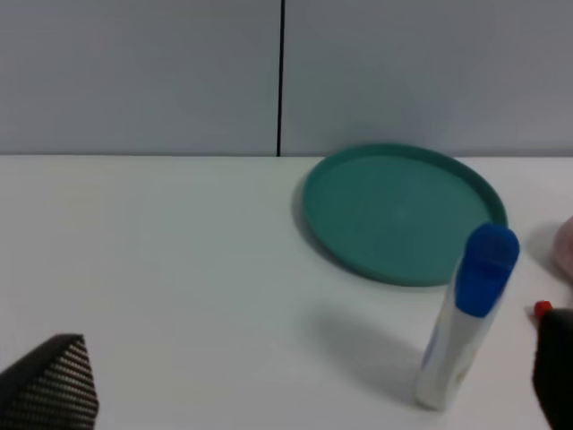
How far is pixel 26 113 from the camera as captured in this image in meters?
0.60

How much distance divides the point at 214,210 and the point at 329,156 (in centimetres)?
18.1

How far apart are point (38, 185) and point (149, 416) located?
0.30 m

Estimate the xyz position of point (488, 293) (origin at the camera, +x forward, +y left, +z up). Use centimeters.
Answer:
(32.4, -12.0, -4.8)

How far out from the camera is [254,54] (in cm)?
58.1

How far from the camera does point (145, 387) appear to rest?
0.40 metres

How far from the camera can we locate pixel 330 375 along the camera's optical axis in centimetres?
42.3

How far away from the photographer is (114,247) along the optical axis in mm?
511

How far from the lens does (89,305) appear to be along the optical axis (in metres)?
0.46

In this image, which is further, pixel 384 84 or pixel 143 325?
pixel 384 84

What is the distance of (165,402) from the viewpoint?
39.5 cm

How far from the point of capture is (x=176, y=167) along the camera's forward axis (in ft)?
2.02

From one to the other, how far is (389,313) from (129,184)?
0.30m

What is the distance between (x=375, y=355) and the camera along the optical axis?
44.2 cm

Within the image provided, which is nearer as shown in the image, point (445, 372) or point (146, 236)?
point (445, 372)

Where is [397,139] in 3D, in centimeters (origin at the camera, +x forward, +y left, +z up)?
(66.9, -13.8, 8.8)

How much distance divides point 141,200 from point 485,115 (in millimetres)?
412

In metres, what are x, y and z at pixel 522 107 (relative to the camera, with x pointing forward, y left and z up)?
(0.654, -0.281, 0.124)

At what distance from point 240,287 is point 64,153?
0.969ft

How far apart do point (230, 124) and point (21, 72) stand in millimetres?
223

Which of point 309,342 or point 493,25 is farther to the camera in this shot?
point 493,25
